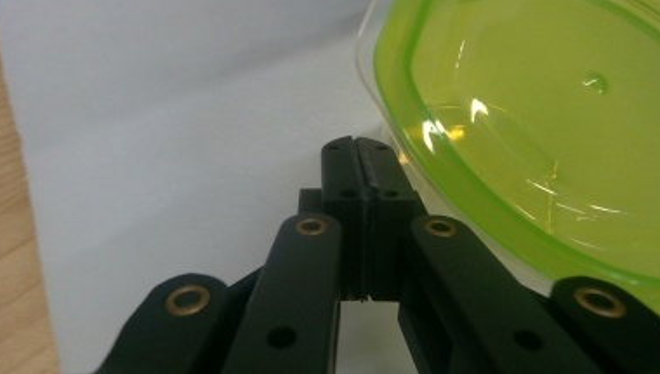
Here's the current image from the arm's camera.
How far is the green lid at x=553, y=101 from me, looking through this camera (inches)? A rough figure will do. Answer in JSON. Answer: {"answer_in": 6}
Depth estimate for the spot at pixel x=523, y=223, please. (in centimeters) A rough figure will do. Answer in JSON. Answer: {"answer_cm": 12}
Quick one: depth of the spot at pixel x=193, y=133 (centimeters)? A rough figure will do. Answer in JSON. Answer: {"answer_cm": 14}
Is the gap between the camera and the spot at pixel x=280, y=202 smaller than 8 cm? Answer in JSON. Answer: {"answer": false}
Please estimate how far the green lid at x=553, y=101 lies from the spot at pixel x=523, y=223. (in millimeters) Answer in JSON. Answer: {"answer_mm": 70}
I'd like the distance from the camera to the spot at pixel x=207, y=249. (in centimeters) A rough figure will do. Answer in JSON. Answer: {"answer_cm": 12}
